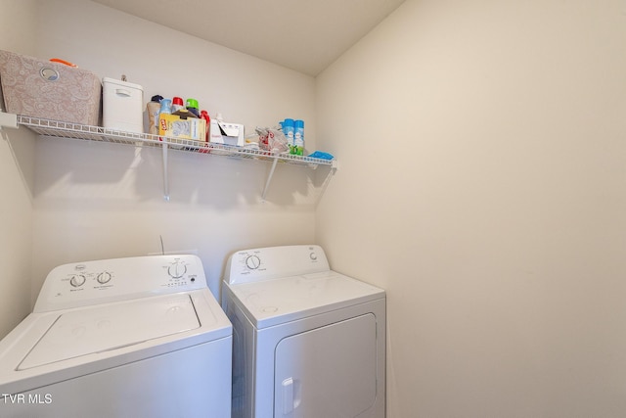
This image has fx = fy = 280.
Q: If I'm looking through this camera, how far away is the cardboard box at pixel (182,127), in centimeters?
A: roughly 129.5 cm
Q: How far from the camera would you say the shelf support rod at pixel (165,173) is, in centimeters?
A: roughly 136.6 cm
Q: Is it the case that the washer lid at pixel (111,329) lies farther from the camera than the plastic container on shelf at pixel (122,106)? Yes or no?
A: no
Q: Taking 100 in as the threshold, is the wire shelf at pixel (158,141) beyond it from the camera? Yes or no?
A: no
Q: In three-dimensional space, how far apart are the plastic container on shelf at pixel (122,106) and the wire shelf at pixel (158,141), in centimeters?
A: roughly 19.2 cm
